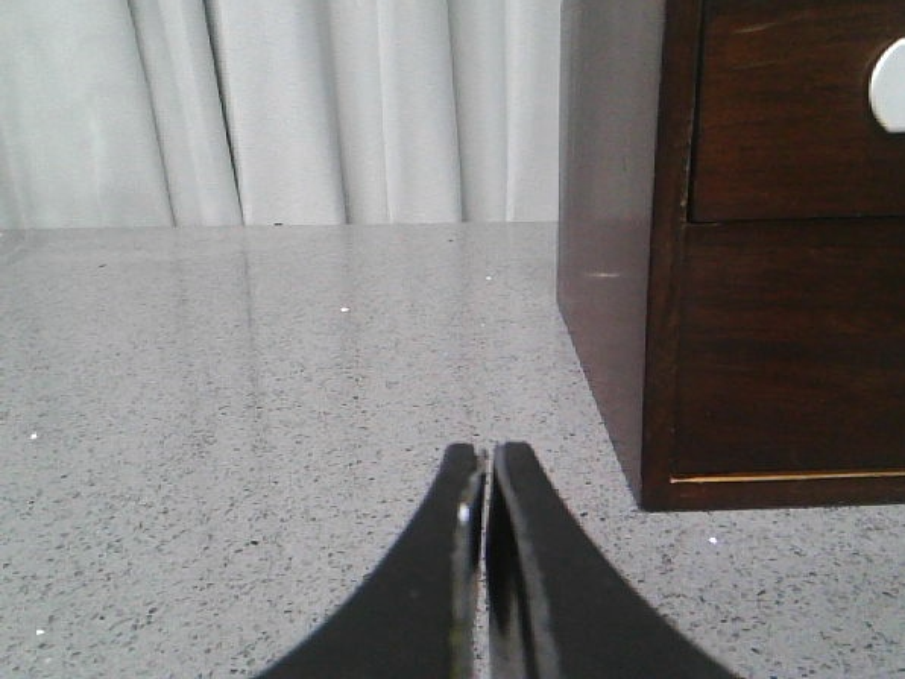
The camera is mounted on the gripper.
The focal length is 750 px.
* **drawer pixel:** [790, 102]
